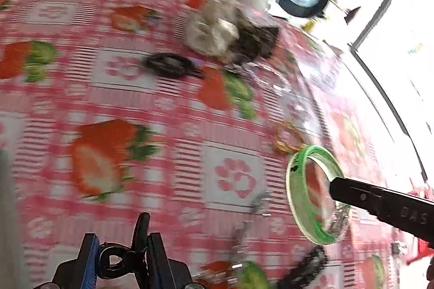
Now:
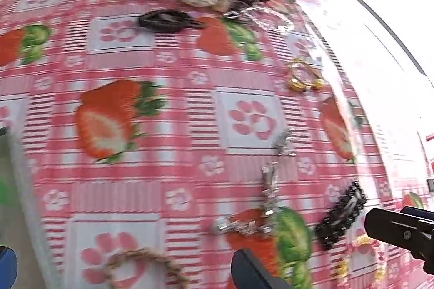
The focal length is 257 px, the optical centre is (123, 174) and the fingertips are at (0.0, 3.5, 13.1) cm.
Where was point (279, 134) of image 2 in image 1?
[257, 194]
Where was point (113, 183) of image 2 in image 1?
[97, 221]
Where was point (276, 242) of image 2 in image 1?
out of view
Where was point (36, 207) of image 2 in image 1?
[20, 232]
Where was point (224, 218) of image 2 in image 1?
[195, 266]
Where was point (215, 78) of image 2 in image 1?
[207, 132]
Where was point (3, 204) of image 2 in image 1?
out of view
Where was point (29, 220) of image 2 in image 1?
[12, 243]
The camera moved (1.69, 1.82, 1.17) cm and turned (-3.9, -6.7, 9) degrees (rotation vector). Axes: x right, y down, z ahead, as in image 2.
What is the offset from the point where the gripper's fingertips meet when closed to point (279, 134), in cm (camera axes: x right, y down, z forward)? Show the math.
In image 1: (257, 194)
Lens distortion: too large to triangulate
Depth ≈ 20.8 cm
Right of the camera ≈ 14.6 cm
Down from the camera ≈ -3.8 cm
From the fingertips = (right, down, depth) - fingertips = (14.6, -3.8, 20.8) - (0.0, 3.5, 13.1) = (14.6, -7.3, 7.7) cm
Would closing now pinch that exact spot? no
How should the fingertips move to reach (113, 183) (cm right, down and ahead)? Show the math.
In image 1: (97, 221)
Lens distortion: small
Without the rotation = (97, 221) rotated by (3.9, 6.7, -9) degrees = (133, 204)
Disparity in y = 204 - 183 = 21 px
Pixels from centre = 204 - 174 = 30 px
Depth = (focal length · move down - pixels from centre · move ahead) / disparity = (257 · 1.82 - 30 · 1.17) / 21 = (467.74 - 35.1) / 21 = 432.64 / 21 = 20.6 cm
Right of the camera = (x - centre x) · depth / focal length = (113 - 123) · 20.6 / 257 = -0.8 cm
Down from the camera = (y - centre y) · depth / focal length = (183 - 174) · 20.6 / 257 = 0.7 cm
From the fingertips = (right, down, depth) - fingertips = (-0.8, 0.7, 20.6) - (0.0, 3.5, 13.1) = (-0.8, -2.8, 7.5) cm
Would closing now pinch that exact spot? no
